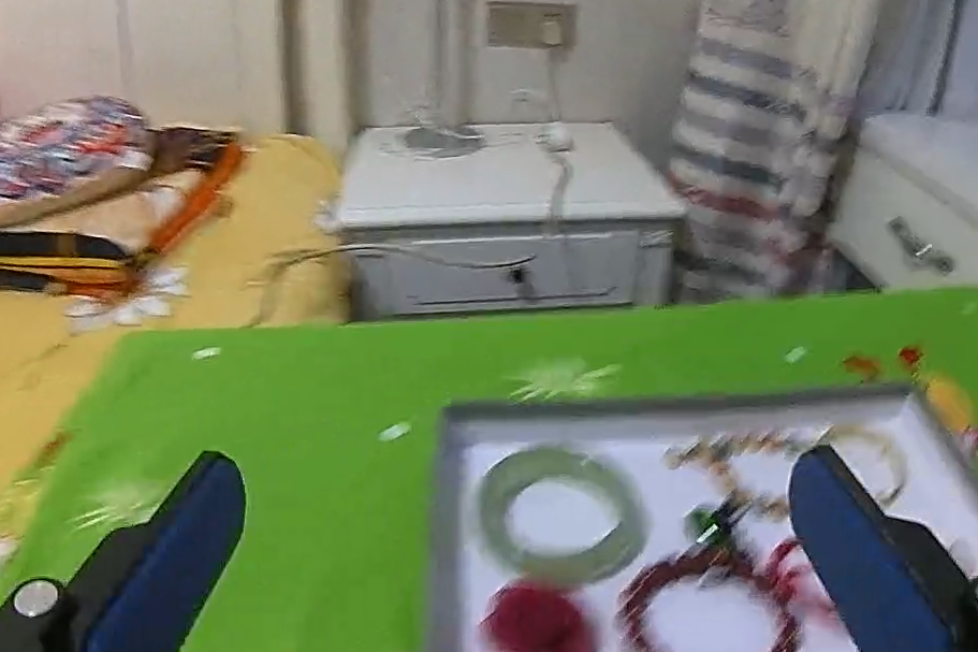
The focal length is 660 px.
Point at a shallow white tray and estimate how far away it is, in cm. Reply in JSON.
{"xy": [725, 624], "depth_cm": 25.7}
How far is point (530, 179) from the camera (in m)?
1.067
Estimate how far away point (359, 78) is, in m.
1.230
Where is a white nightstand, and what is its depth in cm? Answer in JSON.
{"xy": [606, 250], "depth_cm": 102.6}
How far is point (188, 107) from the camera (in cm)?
116.1
